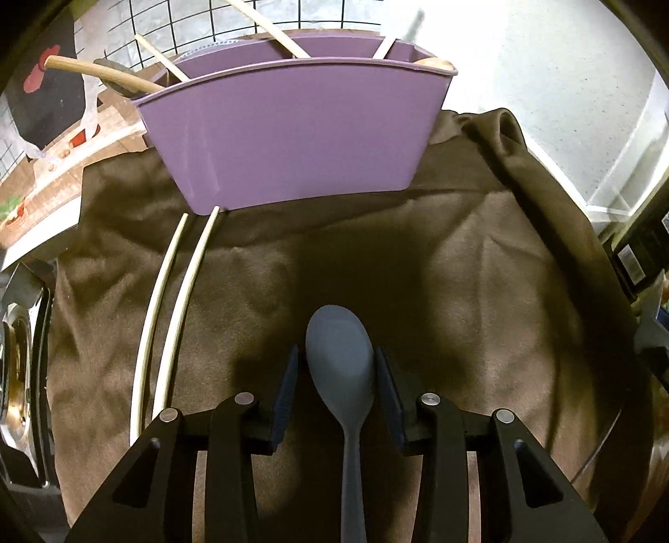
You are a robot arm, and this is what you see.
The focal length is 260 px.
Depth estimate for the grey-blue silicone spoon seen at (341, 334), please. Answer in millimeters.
approximately 121 mm
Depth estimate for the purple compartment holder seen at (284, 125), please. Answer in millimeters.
approximately 119 mm
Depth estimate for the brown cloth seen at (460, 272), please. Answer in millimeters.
approximately 149 mm
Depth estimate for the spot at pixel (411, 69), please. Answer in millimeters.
approximately 95 mm
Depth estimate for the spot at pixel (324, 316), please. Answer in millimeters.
approximately 128 mm
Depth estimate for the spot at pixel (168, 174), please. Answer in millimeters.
approximately 187 mm
